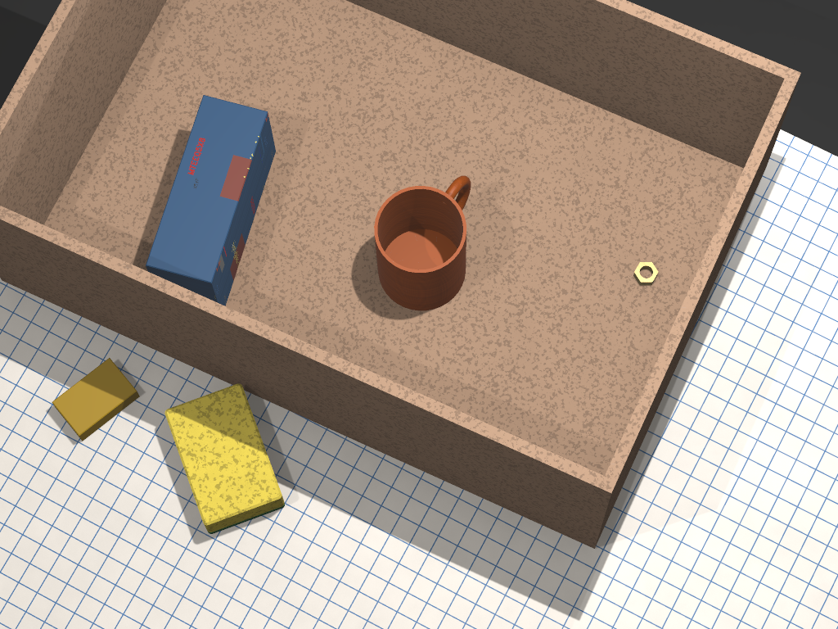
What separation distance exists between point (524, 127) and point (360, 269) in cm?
20.9

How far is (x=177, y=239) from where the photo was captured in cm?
197.2

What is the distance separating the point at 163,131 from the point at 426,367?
34.1cm

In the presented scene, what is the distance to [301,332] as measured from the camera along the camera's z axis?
2047 mm

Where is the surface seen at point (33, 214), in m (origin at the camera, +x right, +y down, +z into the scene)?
(-0.353, -0.091, 2.041)

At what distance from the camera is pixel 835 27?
2847 millimetres

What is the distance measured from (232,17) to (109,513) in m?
0.495

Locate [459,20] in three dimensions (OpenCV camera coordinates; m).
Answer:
(0.038, -0.273, 2.072)

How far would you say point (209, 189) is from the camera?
1.986 metres

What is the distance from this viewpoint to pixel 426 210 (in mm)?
2023

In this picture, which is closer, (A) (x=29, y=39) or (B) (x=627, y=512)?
(B) (x=627, y=512)

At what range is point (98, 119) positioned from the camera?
210.5cm

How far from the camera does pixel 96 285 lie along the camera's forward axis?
1917 millimetres

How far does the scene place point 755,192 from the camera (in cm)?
208.5

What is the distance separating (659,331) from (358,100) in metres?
0.361

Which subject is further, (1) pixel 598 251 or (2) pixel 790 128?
(2) pixel 790 128
